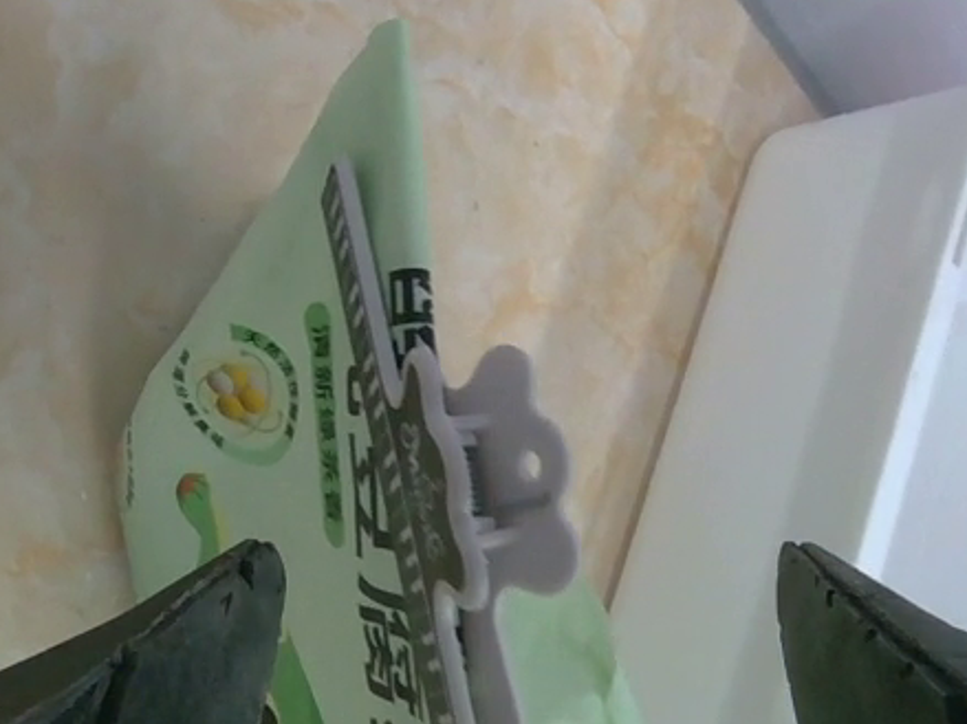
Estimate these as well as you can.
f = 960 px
The white litter box at [921, 375] lies ahead of the gripper tips, along the gripper axis, by 182 millimetres.
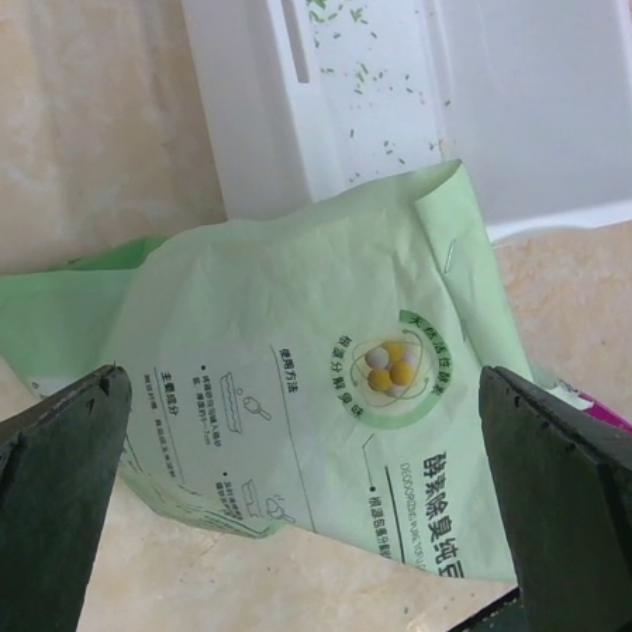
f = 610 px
The green bag at [303, 338] lies ahead of the gripper tips, along the gripper axis, by 58 millimetres.
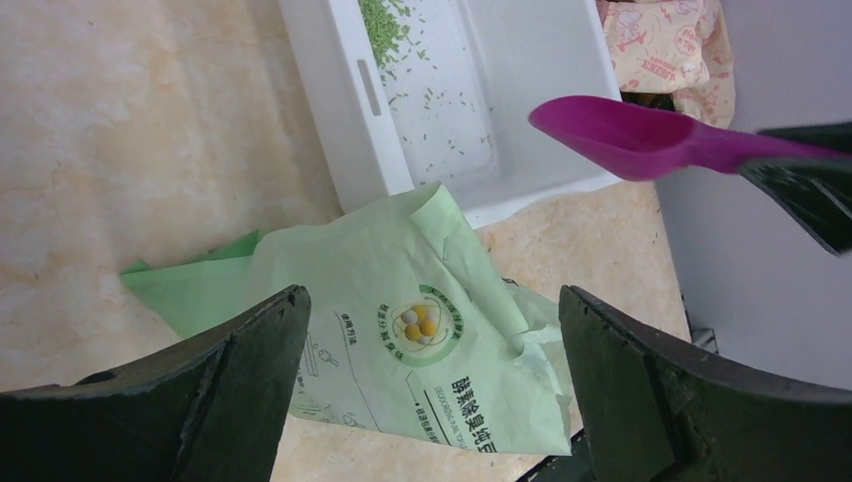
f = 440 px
The white litter box at [421, 119] lies ahead of the gripper tips, along the gripper axis, by 335 millimetres.
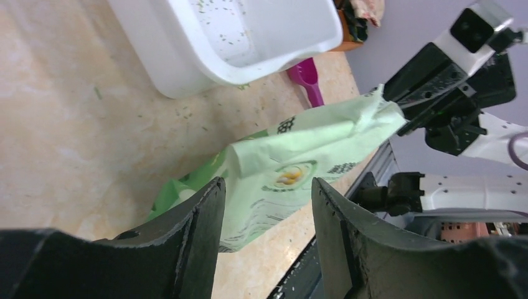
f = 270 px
The white litter box at [243, 40] lies ahead of the gripper tips, along the gripper axis, by 378 millimetres.
